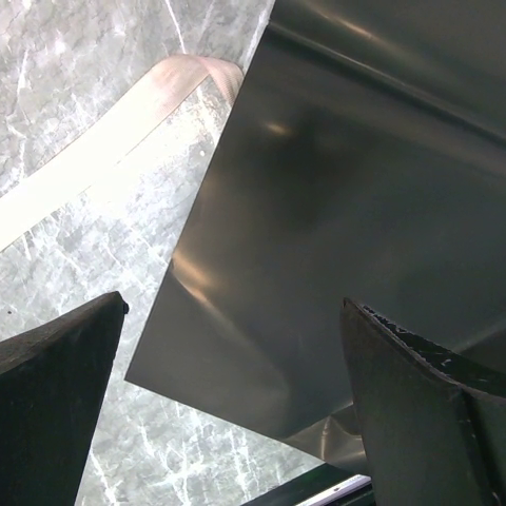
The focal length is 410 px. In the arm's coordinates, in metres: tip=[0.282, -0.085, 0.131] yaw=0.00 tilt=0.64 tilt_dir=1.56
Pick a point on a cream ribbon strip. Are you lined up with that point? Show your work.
Cream ribbon strip: at (158, 94)
Going straight down, the gripper lands at: (237, 238)
Error right in the picture ≈ -0.047 m
Error up in the picture ≈ 0.087 m
Picture right, in the arm's axes = (cos(yaw), sin(yaw)) = (cos(0.00), sin(0.00)) = (1.000, 0.000)
Picture up, in the arm's axes = (-sin(yaw), cos(yaw)) = (0.000, 1.000)
Move = error right × picture right + error up × picture up = -0.047 × (1.000, 0.000) + 0.087 × (0.000, 1.000) = (-0.047, 0.087) m
New position = tip + move = (0.282, -0.085) + (-0.047, 0.087) = (0.235, 0.002) m
Distance to move = √((-0.047)² + 0.087²) = 0.099 m
Lined up (within 0.02 m)? 0.099 ≥ 0.02, so no
